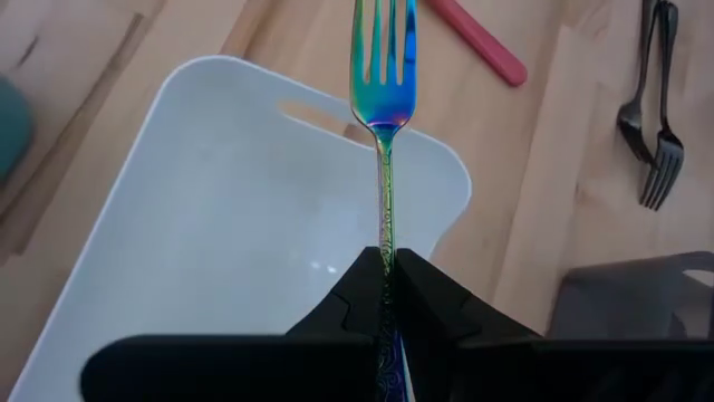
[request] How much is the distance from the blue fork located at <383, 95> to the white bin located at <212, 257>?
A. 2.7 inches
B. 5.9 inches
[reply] B.
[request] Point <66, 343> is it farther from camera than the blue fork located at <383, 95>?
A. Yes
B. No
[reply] A.
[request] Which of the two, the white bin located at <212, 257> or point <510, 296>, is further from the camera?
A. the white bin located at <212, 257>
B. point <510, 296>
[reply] B.
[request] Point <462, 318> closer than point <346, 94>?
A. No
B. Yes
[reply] B.
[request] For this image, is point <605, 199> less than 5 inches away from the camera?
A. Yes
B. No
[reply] B.
